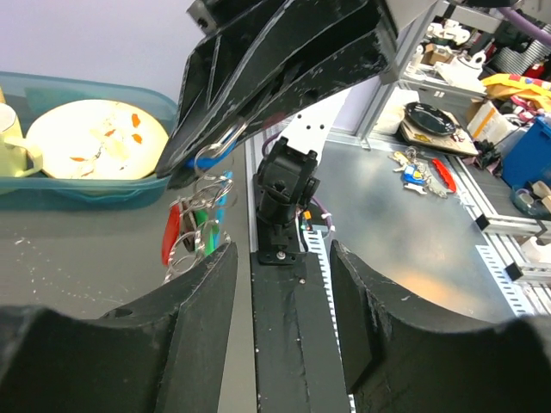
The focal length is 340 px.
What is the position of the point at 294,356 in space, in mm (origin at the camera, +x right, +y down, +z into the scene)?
(18, 192, 431)

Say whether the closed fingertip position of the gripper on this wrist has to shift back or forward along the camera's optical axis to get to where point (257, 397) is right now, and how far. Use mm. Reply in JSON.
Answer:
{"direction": "forward", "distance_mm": 242}

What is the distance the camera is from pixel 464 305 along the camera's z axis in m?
0.567

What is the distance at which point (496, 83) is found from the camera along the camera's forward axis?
276.0 cm

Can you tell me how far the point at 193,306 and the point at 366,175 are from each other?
0.701 m

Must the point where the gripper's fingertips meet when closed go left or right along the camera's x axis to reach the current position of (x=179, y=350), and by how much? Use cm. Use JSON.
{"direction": "left", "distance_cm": 2.2}

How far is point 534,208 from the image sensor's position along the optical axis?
2.229 meters

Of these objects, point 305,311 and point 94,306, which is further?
point 305,311

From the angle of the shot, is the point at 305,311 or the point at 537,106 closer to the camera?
the point at 305,311

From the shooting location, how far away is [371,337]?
0.254 feet

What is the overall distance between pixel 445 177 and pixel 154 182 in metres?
0.675

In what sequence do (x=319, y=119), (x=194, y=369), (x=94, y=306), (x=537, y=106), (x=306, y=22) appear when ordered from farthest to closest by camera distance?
1. (x=537, y=106)
2. (x=319, y=119)
3. (x=94, y=306)
4. (x=306, y=22)
5. (x=194, y=369)

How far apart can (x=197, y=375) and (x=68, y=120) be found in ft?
1.921

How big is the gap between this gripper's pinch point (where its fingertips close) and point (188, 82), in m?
0.104

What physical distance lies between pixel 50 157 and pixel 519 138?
304.9 centimetres

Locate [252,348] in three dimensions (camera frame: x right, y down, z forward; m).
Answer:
(-0.035, 0.180, 0.428)

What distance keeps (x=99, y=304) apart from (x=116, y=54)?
486 millimetres

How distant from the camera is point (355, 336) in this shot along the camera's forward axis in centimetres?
9.5

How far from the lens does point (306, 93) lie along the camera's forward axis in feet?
0.537

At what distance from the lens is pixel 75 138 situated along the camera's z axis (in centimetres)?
53.1

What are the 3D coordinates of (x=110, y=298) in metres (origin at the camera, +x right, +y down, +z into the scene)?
(-0.214, 0.116, 0.423)

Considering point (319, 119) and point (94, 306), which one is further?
point (319, 119)

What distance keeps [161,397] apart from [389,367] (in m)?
0.046

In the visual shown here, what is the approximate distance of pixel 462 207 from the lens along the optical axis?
0.761m

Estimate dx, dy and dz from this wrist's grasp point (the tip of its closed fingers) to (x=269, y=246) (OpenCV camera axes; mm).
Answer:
(-18, 43, 385)

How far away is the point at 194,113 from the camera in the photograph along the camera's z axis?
17.0 cm

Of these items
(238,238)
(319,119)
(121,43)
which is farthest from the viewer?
(121,43)
